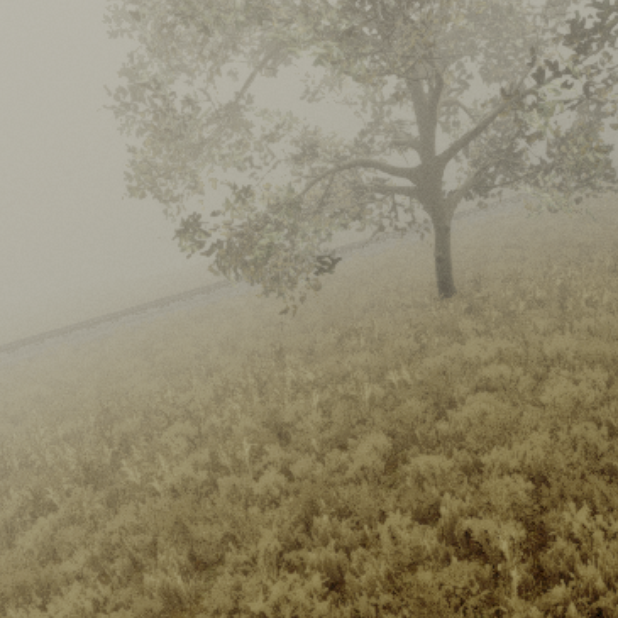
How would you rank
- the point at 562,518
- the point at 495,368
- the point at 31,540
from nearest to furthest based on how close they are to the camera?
1. the point at 562,518
2. the point at 31,540
3. the point at 495,368

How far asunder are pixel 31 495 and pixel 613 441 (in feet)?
26.8

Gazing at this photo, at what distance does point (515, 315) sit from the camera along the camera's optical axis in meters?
12.6

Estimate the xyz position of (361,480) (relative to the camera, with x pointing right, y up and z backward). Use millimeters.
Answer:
(663, -2154, -6672)

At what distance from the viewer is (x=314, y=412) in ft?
27.7

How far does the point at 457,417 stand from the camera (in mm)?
7680

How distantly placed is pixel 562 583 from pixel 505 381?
164 inches

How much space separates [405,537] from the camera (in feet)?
17.6

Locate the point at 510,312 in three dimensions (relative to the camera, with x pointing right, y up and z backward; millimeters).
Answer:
(4685, -106, -12460)

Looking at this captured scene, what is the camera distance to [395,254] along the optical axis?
24866mm

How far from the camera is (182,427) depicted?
9118 millimetres

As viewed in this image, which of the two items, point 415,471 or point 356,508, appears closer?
point 356,508

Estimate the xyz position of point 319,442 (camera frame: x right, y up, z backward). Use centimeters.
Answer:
(15, -195, -775)

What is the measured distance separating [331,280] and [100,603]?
17254 millimetres

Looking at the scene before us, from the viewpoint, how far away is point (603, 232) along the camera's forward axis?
1677 centimetres

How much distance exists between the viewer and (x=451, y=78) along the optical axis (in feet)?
29.2

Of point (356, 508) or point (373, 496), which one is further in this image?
point (373, 496)

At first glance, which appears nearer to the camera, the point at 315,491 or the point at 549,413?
the point at 315,491

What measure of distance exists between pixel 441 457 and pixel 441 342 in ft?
15.4

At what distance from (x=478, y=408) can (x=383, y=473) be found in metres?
1.54

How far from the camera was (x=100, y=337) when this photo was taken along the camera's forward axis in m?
22.7

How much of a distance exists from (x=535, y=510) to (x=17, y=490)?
7.97 meters

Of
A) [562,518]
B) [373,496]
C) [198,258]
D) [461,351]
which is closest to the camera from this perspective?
[562,518]
